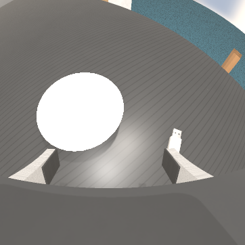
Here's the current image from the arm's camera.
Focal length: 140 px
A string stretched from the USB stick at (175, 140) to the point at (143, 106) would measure 6.5 cm.
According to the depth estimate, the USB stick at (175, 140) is 17.2 cm from the camera.
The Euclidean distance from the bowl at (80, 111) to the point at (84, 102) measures 1.6 cm.
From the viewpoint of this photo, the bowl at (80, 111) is 18.5 cm away.
